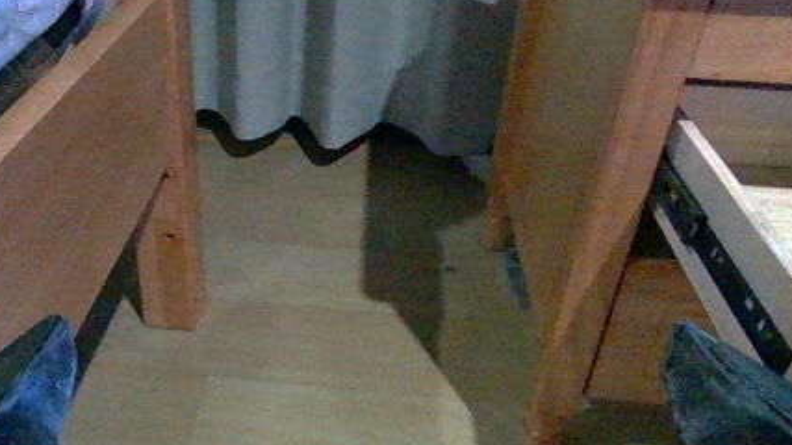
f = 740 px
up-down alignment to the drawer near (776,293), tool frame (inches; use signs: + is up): -5.7
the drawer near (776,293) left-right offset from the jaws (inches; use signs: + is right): 8.5
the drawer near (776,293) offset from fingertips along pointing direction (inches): 7.8
